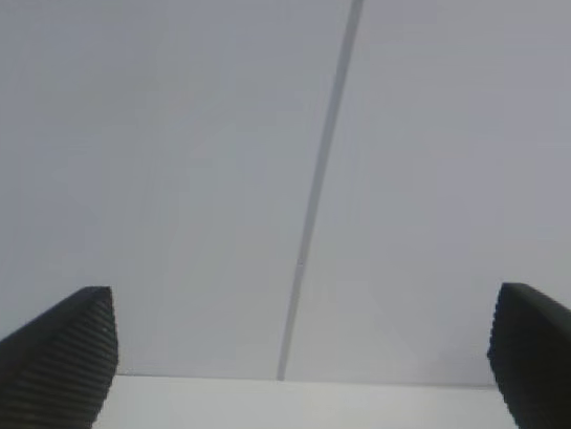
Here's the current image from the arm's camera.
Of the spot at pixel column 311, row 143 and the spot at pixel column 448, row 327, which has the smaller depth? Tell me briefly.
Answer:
The spot at pixel column 311, row 143 sits closer.
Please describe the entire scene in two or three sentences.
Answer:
The view is filled mostly by plain, pale grey panels divided by a slightly slanted darker grey strip, with a brighter white band running along the bottom. Two dark gripper fingers enter at the lower left and lower right edges, and the left one has a ridged surface. No object is visible between them.
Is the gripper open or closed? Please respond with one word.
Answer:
Open
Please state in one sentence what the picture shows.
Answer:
The picture shows two dark gripper fingers in front of a plain, pale panelled surface.
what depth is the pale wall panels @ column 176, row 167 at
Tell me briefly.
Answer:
I'd say 52.4 centimeters.
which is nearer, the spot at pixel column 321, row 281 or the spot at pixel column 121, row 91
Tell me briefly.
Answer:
The spot at pixel column 121, row 91 is nearer the lens.
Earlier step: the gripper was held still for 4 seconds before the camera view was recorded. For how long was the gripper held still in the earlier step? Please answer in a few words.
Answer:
4 seconds
